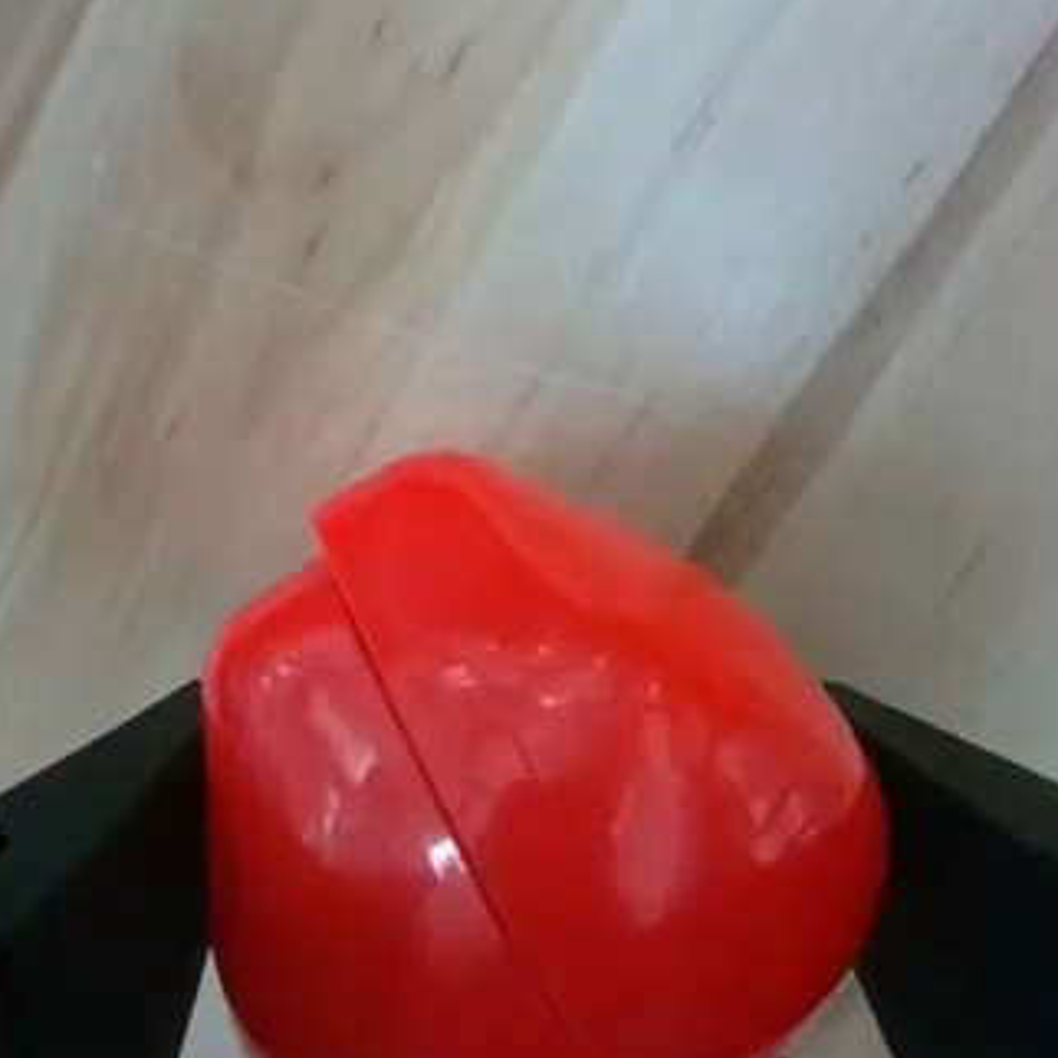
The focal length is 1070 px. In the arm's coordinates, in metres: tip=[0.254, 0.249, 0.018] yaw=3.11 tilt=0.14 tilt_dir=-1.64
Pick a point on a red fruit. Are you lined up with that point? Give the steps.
Red fruit: at (543, 836)
Going straight down, the gripper lands at: (514, 729)
Gap right in the image ≈ -0.001 m
Gap up in the image ≈ 0.005 m (measured parallel to the ground, though from here the point appears below the landing spot)
Image right, in the arm's axes = (cos(yaw), sin(yaw)) = (cos(3.11), sin(3.11)) = (-1.000, 0.032)
Image up, in the arm's axes = (-sin(yaw), cos(yaw)) = (-0.032, -1.000)
Move = gap right × image right + gap up × image up = -0.001 × (-1.000, 0.032) + 0.005 × (-0.032, -1.000) = (0.001, -0.005) m
Goal = tip + move = (0.254, 0.249) + (0.001, -0.005) = (0.255, 0.244) m
Distance to move = √(0.001² + (-0.005)²) = 0.005 m
Lined up (within 0.02 m)? 0.005 < 0.02, so yes
